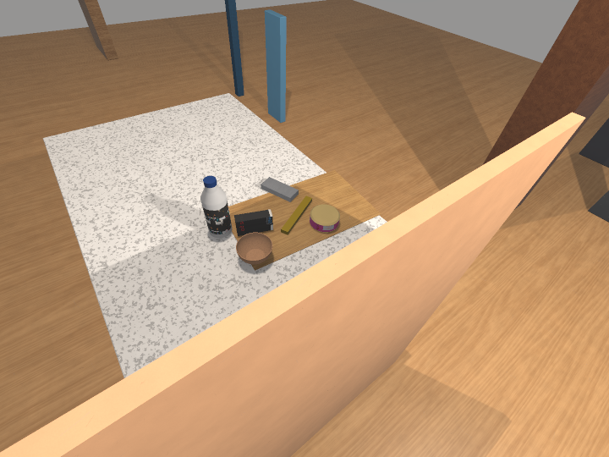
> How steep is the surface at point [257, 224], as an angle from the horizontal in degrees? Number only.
90
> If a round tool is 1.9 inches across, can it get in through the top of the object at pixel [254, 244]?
Yes
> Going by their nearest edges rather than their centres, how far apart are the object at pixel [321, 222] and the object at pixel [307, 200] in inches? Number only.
1.0
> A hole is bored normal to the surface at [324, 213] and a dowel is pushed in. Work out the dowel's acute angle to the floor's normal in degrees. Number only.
0
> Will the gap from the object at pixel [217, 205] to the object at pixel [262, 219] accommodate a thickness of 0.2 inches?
Yes
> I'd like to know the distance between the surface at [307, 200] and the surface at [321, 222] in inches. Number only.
4.6
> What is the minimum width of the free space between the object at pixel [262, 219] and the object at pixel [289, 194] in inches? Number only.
4.1
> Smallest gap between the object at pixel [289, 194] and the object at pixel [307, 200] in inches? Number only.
1.2
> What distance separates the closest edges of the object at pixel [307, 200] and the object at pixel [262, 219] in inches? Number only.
0.9
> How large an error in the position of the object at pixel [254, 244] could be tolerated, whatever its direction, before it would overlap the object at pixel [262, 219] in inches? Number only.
1.4
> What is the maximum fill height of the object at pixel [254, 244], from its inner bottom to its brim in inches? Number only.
1.6
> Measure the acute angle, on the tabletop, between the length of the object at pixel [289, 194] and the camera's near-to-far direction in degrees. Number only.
62
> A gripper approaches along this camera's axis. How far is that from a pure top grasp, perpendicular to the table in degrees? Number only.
42
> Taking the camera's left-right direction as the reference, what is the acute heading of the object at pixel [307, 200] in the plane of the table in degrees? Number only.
64
